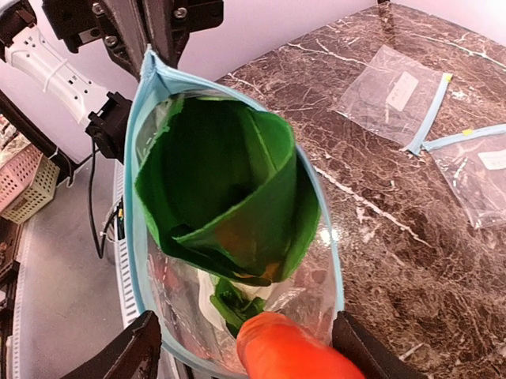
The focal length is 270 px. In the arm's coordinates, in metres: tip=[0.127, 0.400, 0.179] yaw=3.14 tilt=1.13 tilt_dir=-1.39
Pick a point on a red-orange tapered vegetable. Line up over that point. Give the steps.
Red-orange tapered vegetable: pixel (277, 349)
Where the gripper would land: (246, 327)
Offset right in the image ≈ 0.014 m
Offset up in the image ≈ -0.010 m
Image right, in the arm's axes = (cos(yaw), sin(yaw)) = (cos(3.14), sin(3.14)) = (-1.000, 0.002)
Image up, in the arm's axes = (-sin(yaw), cos(yaw)) = (-0.002, -1.000)
Move = offset right * image right + offset up * image up = 0.014 * (-1.000, 0.002) + (-0.010) * (-0.002, -1.000) = (-0.014, 0.010) m
Goal = tip + move = (0.127, 0.400) + (-0.014, 0.010) = (0.113, 0.410) m
Distance to move = sqrt((-0.014)^2 + 0.010^2) = 0.017 m
Lined up before the move (within 0.02 m)? 0.017 < 0.02, so yes
